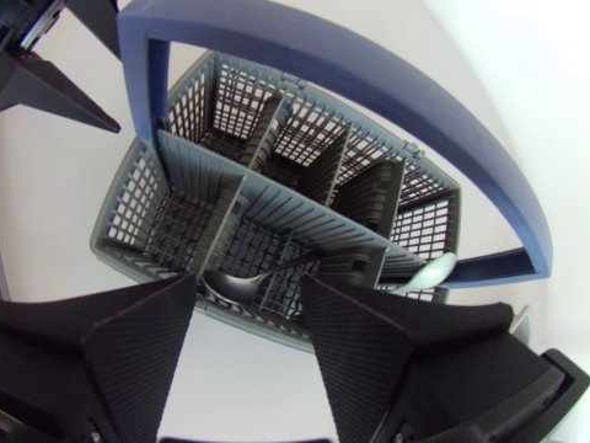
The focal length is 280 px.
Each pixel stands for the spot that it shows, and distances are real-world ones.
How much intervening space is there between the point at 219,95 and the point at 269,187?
4.06 inches

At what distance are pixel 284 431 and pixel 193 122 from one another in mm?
312

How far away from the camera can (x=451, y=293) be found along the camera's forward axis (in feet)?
1.10

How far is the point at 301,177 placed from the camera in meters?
0.26

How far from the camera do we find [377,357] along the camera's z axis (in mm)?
65

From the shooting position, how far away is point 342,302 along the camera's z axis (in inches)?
3.44

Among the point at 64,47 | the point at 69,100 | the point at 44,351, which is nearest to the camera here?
the point at 44,351

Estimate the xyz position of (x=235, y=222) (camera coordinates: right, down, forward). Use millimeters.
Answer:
(-36, 0, 165)

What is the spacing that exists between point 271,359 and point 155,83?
24.7 cm

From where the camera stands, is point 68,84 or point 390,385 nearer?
point 390,385

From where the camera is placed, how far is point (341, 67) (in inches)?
2.12

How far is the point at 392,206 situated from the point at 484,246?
0.31 metres

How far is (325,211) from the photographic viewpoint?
160 millimetres

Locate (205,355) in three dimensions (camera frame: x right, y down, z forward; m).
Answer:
(-0.077, 0.124, 0.227)

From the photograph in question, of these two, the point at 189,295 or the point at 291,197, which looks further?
the point at 291,197

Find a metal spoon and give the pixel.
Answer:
[237,282]

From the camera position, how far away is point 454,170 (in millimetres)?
378

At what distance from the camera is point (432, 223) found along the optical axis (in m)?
0.23
